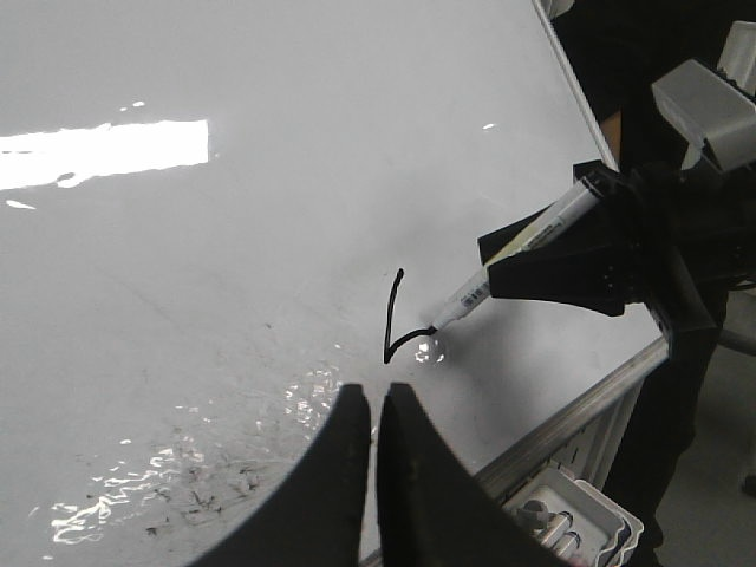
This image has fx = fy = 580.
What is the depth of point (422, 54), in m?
0.435
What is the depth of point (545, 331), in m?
0.440
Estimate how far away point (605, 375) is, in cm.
47.5
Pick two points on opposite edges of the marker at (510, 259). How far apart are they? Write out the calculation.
True size ~ 12.5 cm
Opposite edges: (430, 329), (592, 188)
Apparent size = sqrt((592 - 430)**2 + (329 - 188)**2) = 215 px
